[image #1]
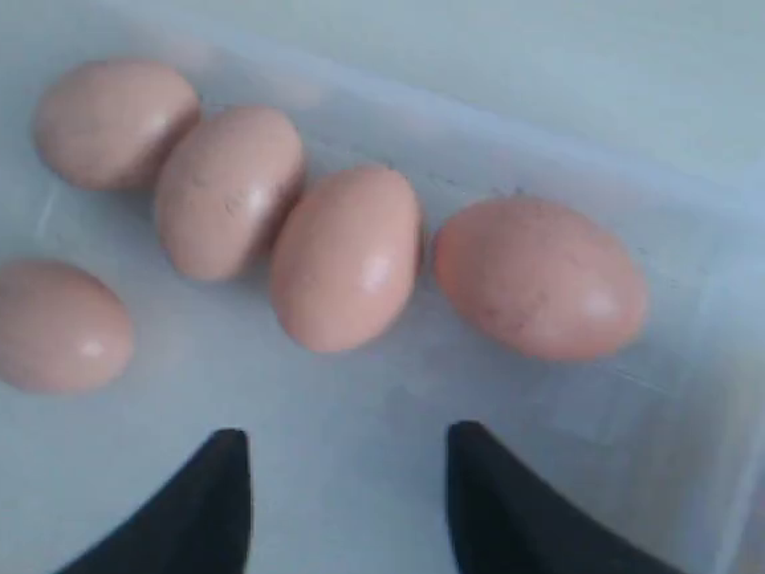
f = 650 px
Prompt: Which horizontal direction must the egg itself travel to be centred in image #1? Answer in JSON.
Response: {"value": "right"}

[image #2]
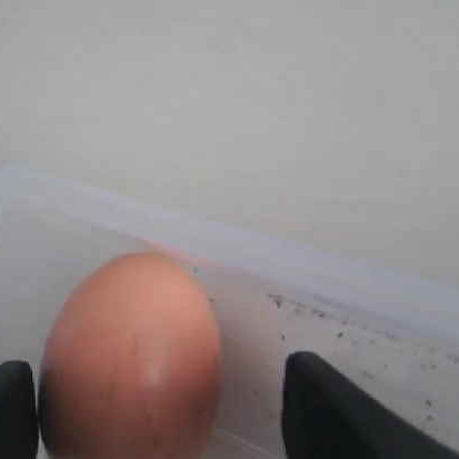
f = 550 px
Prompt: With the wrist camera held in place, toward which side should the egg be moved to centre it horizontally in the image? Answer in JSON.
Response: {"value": "right"}

